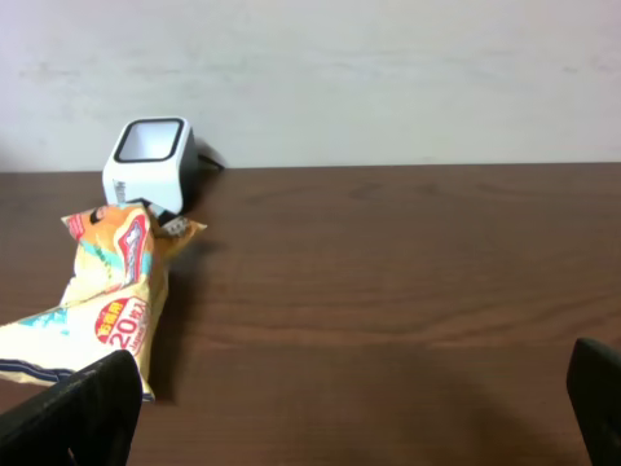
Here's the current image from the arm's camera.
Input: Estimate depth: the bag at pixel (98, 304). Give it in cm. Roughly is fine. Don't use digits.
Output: twenty-nine centimetres
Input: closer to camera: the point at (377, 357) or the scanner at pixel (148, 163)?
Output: the point at (377, 357)
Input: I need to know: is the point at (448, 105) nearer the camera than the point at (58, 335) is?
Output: no
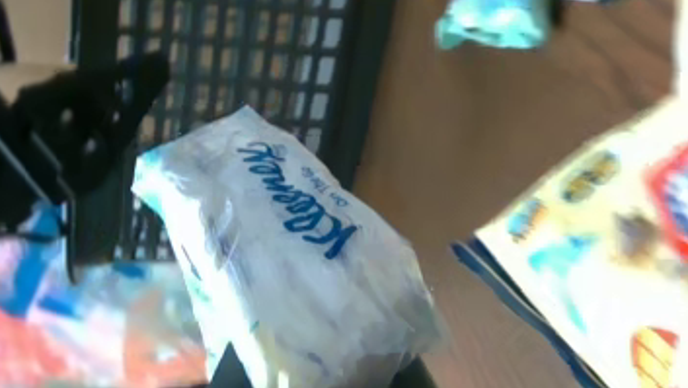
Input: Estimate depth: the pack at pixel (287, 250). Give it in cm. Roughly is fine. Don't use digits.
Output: eight centimetres
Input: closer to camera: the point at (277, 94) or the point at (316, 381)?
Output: the point at (316, 381)
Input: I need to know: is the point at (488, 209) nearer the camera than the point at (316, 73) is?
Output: yes
